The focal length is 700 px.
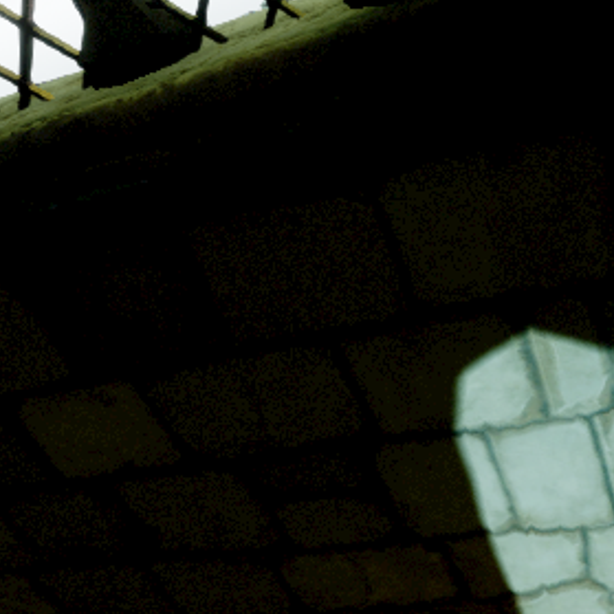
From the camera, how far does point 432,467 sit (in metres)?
2.40

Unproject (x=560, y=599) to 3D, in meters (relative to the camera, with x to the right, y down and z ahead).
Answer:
(1.01, 1.16, 2.64)

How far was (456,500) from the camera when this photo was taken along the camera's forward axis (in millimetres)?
2463

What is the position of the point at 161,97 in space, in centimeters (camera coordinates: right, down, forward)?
(-32, -49, 178)

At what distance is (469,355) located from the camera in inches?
81.6

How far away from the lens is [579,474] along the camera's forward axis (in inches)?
87.5

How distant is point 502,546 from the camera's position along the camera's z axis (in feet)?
8.34

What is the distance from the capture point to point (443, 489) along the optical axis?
245 centimetres

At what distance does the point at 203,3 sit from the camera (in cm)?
200

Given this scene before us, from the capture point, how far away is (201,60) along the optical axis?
1.92 m

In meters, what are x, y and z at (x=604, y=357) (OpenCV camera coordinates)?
(0.88, 0.15, 1.94)

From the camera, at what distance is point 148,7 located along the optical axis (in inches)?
81.0
